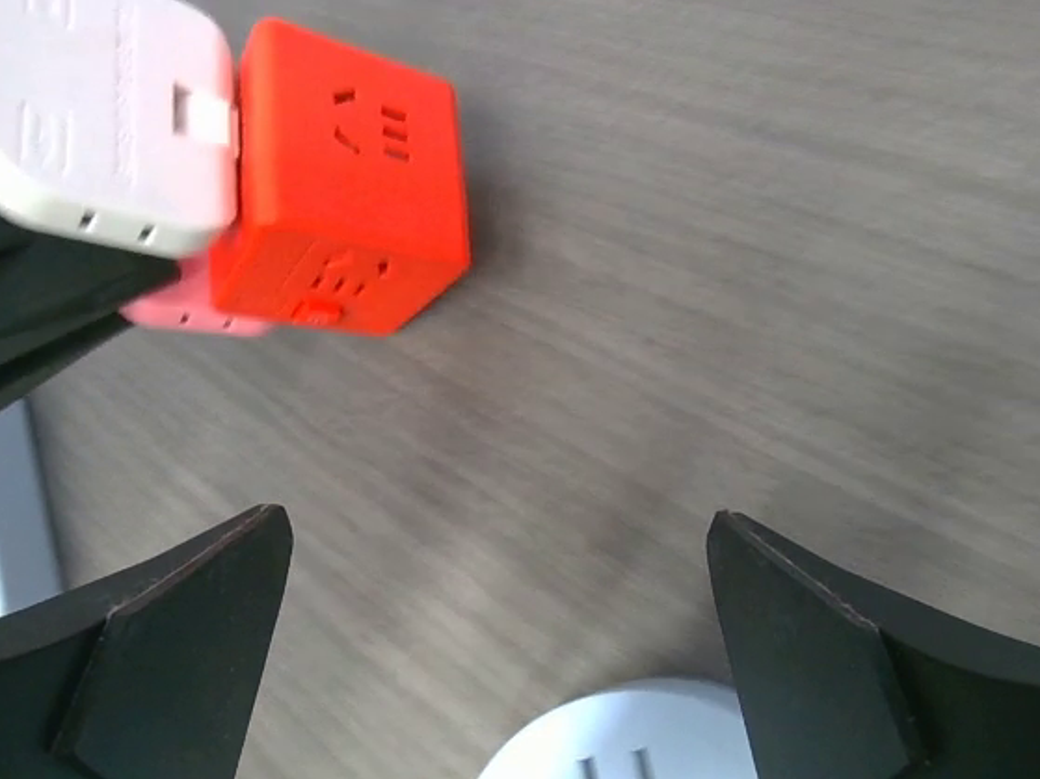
[INFO] the orange cube @ (343, 181) width (real) (centimetres): 6.1
[INFO] distance camera to the orange cube @ (343, 181) (centimetres): 18.7
